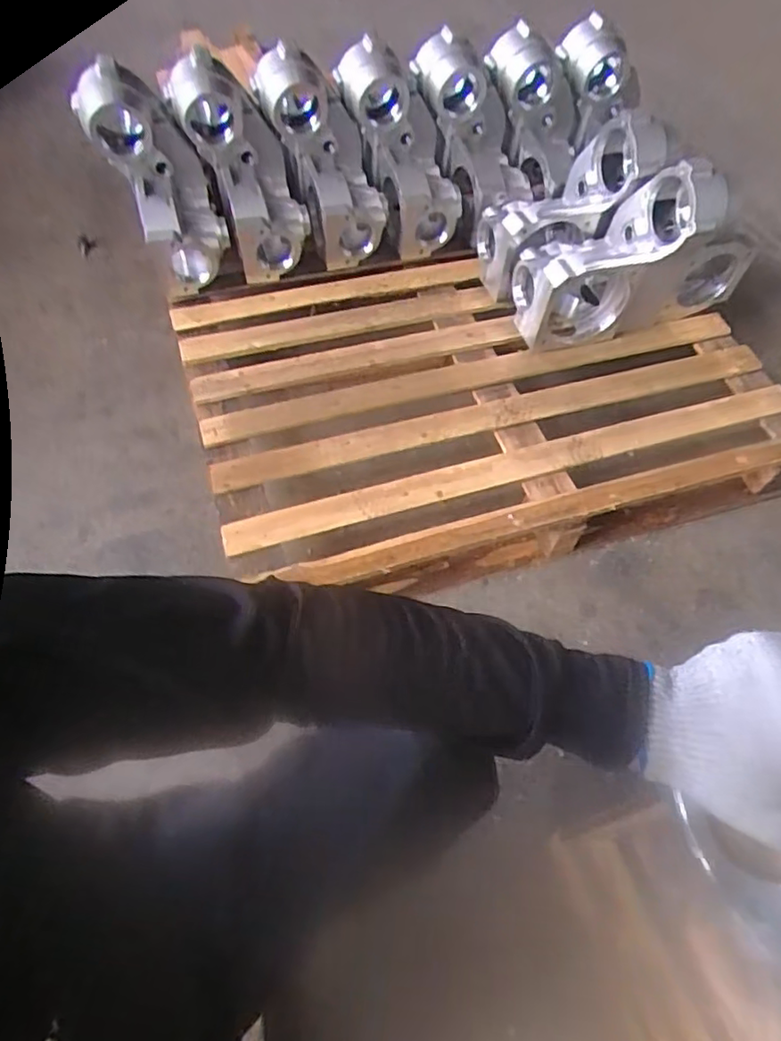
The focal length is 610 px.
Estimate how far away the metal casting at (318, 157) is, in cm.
124.8
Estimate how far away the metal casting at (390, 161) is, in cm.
128.1
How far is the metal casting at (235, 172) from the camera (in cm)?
120.3
